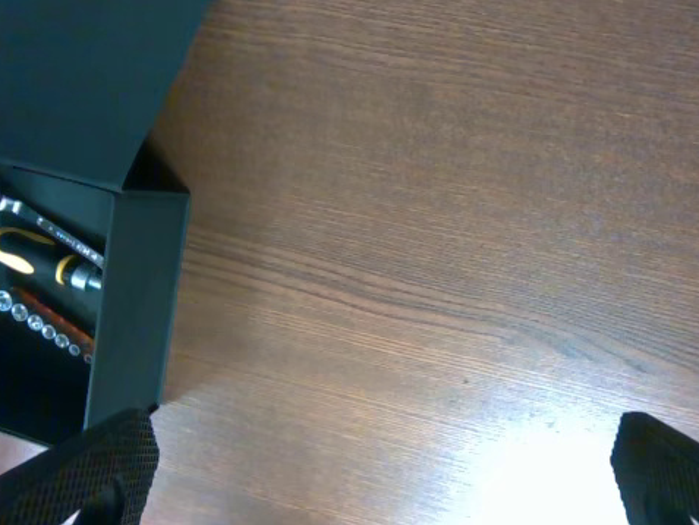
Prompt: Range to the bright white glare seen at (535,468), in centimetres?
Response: 35.1 centimetres.

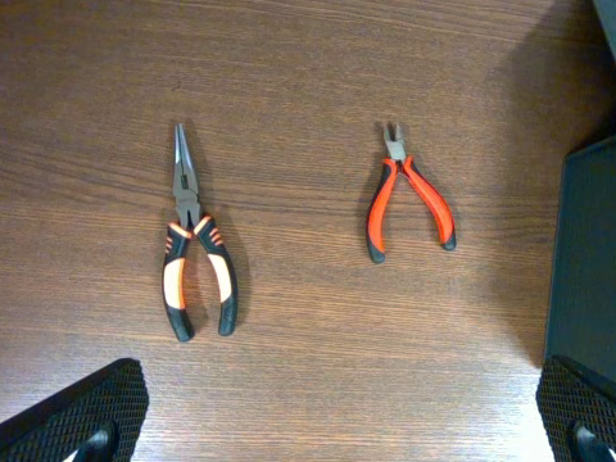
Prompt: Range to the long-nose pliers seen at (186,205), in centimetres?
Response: 32.5 centimetres.

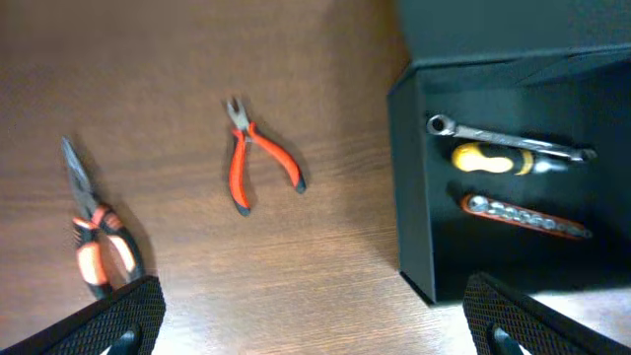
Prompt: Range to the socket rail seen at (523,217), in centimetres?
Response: 29.7 centimetres.

